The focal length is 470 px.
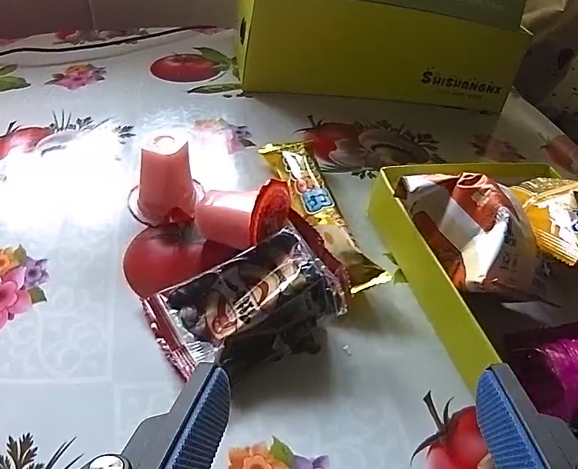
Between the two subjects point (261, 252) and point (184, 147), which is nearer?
point (261, 252)

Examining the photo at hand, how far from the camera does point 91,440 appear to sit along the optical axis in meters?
0.17

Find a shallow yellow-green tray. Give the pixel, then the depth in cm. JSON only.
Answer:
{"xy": [433, 279], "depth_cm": 22.7}

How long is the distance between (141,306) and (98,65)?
0.979 ft

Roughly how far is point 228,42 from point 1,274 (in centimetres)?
35.8

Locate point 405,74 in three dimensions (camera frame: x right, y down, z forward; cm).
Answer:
(10.5, -14.9, 41.1)

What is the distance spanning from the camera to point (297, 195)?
0.896 feet

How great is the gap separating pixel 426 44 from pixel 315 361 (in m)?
0.31

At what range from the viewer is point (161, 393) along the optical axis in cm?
19.1

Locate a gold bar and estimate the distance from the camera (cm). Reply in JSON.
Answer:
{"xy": [319, 213], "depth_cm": 25.9}

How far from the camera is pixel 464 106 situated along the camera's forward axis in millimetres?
445

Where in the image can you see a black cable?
(58, 50)

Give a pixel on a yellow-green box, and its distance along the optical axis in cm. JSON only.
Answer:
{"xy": [379, 43], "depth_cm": 38.5}

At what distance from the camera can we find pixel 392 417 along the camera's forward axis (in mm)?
195

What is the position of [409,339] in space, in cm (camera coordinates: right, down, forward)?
(6.0, 5.3, 22.8)

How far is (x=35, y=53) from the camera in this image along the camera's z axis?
42.7cm

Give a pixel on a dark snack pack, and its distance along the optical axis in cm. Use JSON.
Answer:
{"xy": [252, 304], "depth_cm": 21.0}

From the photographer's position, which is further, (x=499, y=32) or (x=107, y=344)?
(x=499, y=32)

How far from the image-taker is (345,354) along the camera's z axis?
218 millimetres

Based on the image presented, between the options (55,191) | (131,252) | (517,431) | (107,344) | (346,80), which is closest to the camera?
(517,431)

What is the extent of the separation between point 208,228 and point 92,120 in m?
0.17

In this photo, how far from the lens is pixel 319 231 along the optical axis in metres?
0.25
